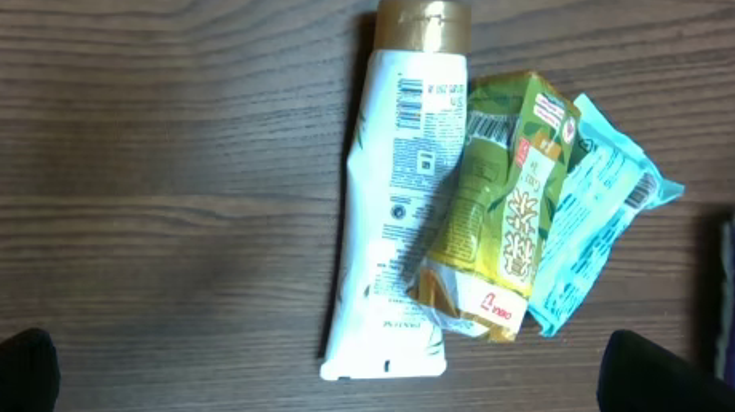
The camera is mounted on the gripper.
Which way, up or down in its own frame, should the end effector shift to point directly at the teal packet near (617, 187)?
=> Down
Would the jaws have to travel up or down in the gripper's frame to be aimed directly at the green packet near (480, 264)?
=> Down
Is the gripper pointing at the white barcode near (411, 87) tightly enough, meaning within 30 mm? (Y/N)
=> N
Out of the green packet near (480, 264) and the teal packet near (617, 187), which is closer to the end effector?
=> The green packet
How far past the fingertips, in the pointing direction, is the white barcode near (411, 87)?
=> Roughly 180 mm
